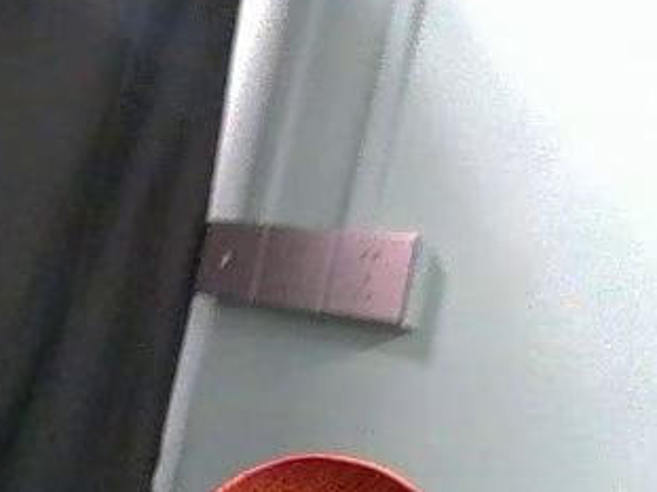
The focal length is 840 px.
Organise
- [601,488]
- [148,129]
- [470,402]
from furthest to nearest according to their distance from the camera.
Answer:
[148,129] → [470,402] → [601,488]

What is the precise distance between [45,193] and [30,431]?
9.72 inches

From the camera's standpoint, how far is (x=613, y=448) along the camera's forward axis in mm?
701

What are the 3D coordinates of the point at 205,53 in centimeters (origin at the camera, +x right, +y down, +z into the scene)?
(-14.0, -21.9, 94.7)

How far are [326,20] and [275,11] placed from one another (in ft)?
0.218

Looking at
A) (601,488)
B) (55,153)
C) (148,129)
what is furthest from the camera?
(148,129)

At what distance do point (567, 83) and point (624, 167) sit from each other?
10.1cm

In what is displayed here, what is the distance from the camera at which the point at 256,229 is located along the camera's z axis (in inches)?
35.06

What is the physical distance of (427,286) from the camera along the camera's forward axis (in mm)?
814

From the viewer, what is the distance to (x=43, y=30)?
2.676ft

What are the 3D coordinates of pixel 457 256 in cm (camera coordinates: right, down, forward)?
(12.2, 1.1, 81.3)

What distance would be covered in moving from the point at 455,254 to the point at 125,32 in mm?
417

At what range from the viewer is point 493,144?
2.695 ft

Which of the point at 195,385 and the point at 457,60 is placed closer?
the point at 457,60

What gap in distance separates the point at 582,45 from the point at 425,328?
0.301m

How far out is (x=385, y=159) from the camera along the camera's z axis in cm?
87.9

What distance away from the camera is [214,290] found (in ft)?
2.982

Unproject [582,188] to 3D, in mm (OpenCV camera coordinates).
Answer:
(225, -51, 767)

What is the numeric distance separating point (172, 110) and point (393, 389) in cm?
39.0

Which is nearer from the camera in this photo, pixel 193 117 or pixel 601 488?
pixel 601 488

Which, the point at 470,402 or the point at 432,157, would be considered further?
the point at 432,157

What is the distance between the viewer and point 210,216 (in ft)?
3.077

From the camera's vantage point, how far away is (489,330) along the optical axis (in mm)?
779
